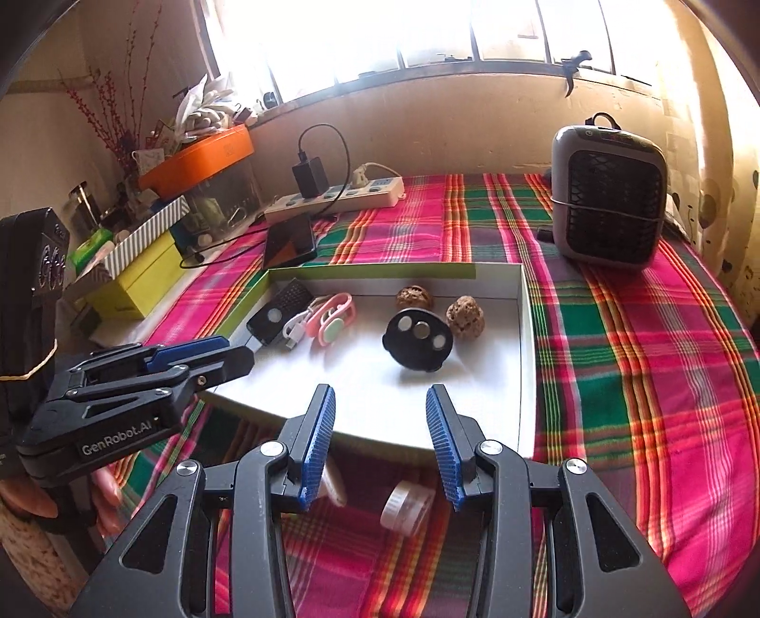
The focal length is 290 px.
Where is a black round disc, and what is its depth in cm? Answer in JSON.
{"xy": [418, 339], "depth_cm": 19.3}
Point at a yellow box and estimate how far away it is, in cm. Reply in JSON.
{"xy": [138, 281], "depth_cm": 36.7}
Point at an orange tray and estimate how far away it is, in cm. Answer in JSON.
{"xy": [199, 157], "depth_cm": 41.2}
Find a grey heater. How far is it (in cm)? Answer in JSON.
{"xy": [607, 200], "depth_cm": 17.6}
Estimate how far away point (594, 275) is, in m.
0.22
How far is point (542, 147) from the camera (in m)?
0.41
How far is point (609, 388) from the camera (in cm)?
14.4
